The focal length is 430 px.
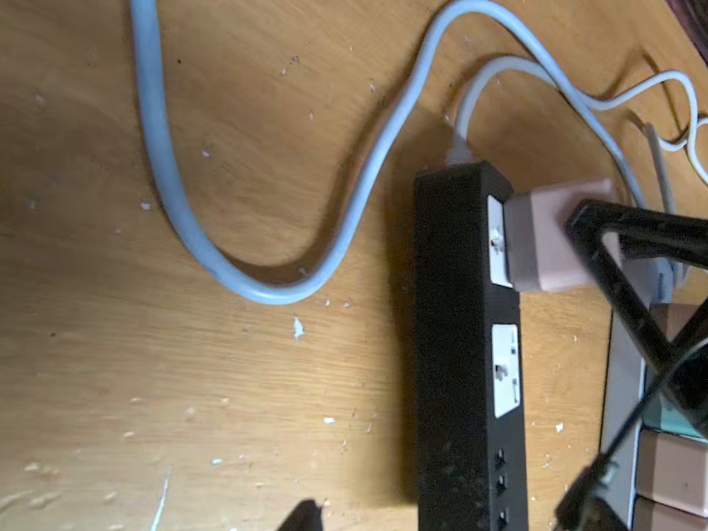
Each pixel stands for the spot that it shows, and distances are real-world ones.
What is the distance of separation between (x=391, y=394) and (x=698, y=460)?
0.668ft

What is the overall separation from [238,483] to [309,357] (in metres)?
0.048

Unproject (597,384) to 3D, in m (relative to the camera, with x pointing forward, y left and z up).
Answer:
(0.289, -0.180, -0.083)

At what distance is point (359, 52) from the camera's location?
199 millimetres

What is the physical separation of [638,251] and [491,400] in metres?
0.082

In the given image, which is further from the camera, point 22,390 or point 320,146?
point 320,146

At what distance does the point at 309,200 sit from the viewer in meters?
0.184

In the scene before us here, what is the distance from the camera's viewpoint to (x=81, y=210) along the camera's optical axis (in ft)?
0.488

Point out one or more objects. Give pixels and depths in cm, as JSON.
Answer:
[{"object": "long black plastic power strip", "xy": [462, 391], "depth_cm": 16.4}]

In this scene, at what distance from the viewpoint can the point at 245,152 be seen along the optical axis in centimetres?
17.3

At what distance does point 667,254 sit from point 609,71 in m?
0.236

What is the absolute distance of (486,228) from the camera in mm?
168

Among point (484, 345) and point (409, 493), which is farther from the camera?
point (409, 493)

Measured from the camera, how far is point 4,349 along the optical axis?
0.457 feet

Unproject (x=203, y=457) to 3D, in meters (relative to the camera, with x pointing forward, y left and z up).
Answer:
(0.161, 0.049, -0.062)

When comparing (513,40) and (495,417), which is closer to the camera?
(495,417)

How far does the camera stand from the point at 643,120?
0.345m

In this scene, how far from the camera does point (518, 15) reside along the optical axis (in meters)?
0.259
